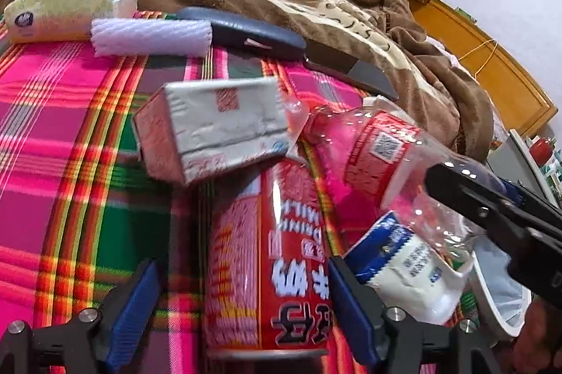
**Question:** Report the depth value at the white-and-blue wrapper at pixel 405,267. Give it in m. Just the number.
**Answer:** 0.105

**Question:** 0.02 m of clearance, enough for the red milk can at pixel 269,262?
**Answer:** no

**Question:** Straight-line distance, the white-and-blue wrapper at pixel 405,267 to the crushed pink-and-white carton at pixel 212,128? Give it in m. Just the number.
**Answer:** 0.103

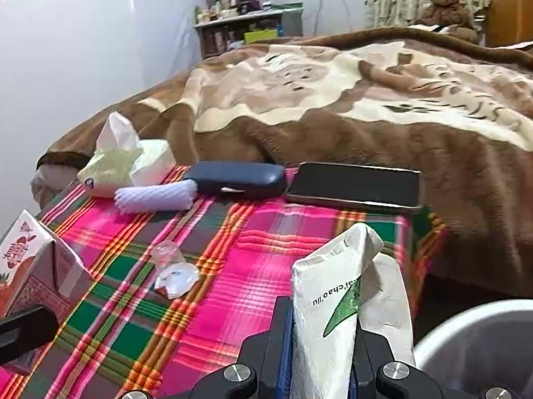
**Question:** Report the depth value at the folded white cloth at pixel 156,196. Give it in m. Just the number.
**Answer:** 0.390

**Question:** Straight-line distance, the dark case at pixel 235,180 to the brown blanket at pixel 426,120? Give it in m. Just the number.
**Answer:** 0.418

